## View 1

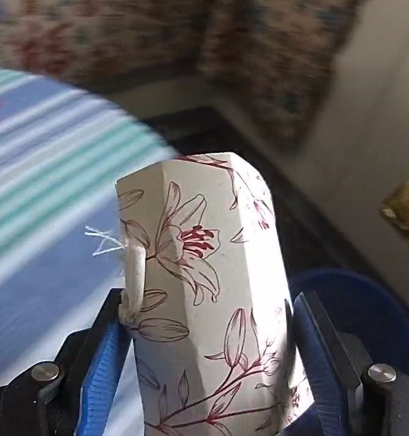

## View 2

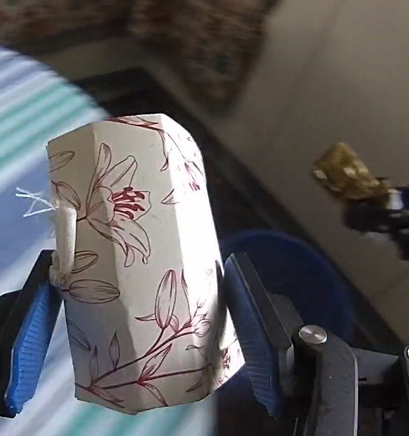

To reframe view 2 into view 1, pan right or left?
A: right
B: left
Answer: B
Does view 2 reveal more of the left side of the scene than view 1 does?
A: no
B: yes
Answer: A
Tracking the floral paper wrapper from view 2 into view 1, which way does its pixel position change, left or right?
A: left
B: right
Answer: B
